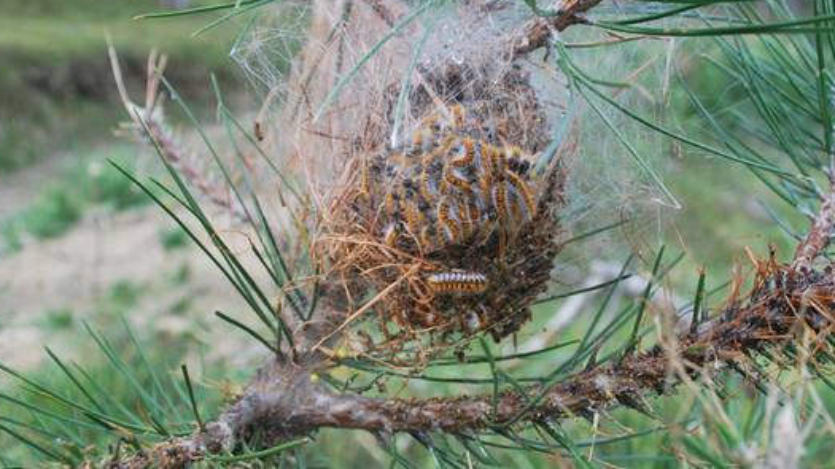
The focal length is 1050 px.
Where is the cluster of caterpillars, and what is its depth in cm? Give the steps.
Location: (452, 191)
Endpoints: (365, 197), (536, 183)
Size in the image = √((536 - 365)² + (197 - 183)²) = 172 px
Physical size ≈ 7.9 cm
Depth = focal length × physical size / size in the image = 1050 × 7.9 / 172 = 48.2 cm
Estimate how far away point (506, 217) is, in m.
0.481
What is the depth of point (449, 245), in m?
0.483
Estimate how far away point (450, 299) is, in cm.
48.7
